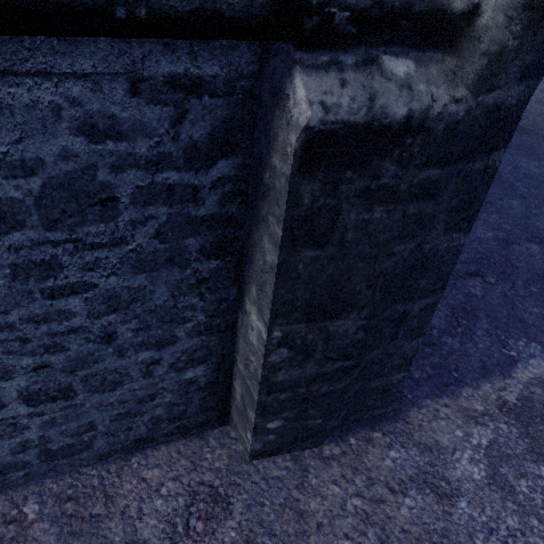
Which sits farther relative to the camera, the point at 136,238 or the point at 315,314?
the point at 315,314

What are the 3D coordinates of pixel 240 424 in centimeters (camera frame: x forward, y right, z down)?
(313, -24, 111)

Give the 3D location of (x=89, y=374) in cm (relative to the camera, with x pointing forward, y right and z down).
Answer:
(244, -107, 59)

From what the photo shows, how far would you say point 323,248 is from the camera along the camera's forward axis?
2089 millimetres

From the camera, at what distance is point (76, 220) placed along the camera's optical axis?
1.85 m

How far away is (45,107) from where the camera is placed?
1.54m

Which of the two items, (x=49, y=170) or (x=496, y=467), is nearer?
(x=49, y=170)

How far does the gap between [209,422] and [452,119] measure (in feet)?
8.46

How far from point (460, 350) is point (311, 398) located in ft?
7.04

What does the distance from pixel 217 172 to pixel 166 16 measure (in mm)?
729

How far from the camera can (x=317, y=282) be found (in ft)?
7.29

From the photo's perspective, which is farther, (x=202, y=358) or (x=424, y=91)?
(x=202, y=358)

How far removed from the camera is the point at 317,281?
2214mm

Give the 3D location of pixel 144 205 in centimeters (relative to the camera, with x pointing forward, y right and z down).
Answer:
(195, -60, -31)

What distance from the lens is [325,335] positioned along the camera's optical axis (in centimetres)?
251

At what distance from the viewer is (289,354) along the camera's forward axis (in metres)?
2.52

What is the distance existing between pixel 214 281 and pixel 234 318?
359 millimetres

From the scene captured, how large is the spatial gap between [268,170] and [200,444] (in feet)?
7.25

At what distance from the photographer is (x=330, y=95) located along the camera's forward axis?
167 cm

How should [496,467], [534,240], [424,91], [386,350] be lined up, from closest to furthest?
[424,91], [386,350], [496,467], [534,240]

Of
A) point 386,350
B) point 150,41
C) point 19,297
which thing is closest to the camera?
point 150,41

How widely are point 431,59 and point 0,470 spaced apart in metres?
3.32

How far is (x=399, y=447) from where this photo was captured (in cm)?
339
